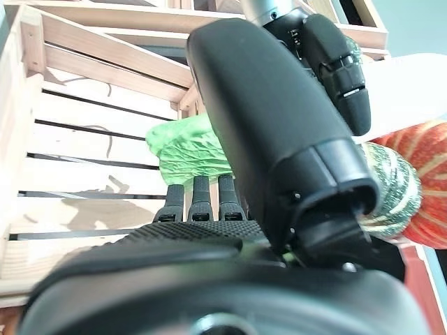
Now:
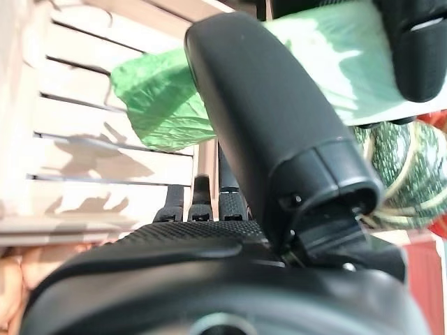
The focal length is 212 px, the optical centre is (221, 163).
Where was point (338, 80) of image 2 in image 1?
hidden
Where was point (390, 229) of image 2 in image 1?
hidden
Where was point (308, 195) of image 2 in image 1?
on the gripper
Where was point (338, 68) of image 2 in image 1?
hidden
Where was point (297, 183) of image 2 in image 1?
on the gripper
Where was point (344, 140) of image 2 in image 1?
on the gripper
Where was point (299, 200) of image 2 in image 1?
on the gripper
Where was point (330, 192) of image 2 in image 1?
on the gripper
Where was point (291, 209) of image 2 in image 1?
on the gripper
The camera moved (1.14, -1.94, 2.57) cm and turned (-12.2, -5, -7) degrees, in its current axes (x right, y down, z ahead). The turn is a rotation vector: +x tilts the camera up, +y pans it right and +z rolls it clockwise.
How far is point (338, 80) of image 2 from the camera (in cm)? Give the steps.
In image 1: hidden, so can't triangulate
Estimated depth ≈ 11.9 cm
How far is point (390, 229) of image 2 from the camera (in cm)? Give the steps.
In image 1: hidden, so can't triangulate
Estimated depth ≈ 30.5 cm
